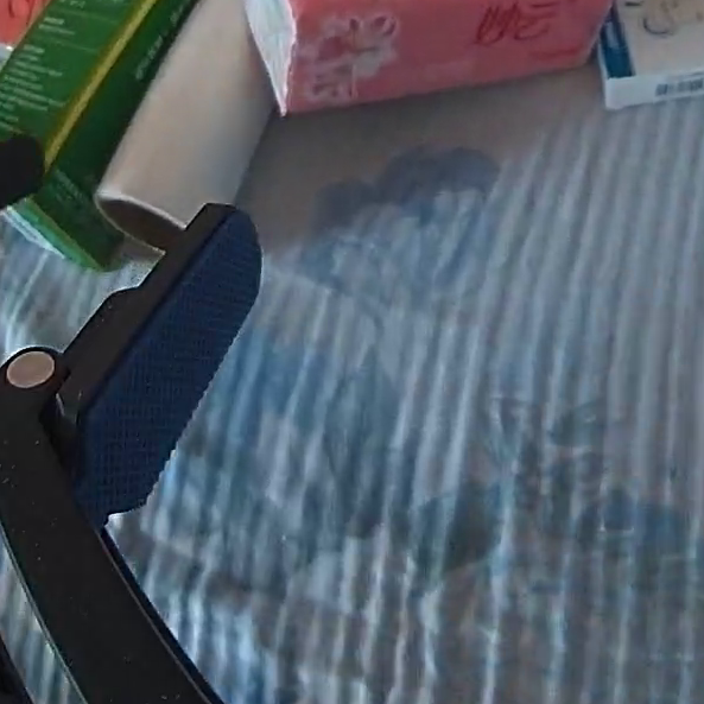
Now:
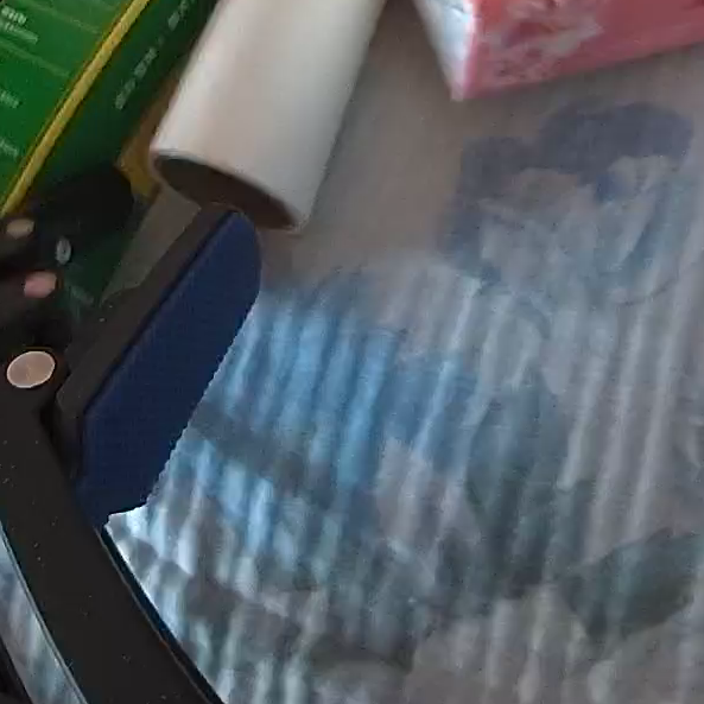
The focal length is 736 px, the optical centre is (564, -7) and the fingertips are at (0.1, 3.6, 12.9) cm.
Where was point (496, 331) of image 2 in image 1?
[344, 326]
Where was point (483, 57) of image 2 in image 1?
[302, 69]
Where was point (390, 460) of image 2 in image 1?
[267, 426]
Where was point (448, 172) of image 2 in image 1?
[310, 209]
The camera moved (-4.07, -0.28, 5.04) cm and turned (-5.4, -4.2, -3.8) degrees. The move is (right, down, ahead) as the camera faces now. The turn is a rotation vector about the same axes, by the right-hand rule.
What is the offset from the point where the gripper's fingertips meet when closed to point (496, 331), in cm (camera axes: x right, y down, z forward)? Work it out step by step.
In image 1: (344, 326)
Lens distortion: too large to triangulate
Depth: about 15.7 cm
Right of the camera: about -1.6 cm
Down from the camera: about 7.8 cm
From the fingertips = (right, down, depth) - fingertips = (-1.6, 7.8, 15.7) - (0.1, 3.6, 12.9) = (-1.7, 4.2, 2.8) cm
Is that point where the fingertips would close? no
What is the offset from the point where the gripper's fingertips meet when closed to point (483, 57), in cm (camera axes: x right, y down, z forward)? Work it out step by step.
In image 1: (302, 69)
Lens distortion: too large to triangulate
Depth: about 16.3 cm
Right of the camera = (x - centre x) * depth / focal length = (483 - 564) * 16.3 / 736 = -1.8 cm
Down from the camera = (y - centre y) * depth / focal length = (57 - (-7)) * 16.3 / 736 = 1.4 cm
From the fingertips = (right, down, depth) - fingertips = (-1.8, 1.4, 16.3) - (0.1, 3.6, 12.9) = (-1.9, -2.2, 3.4) cm
Is that point where the fingertips would close? no
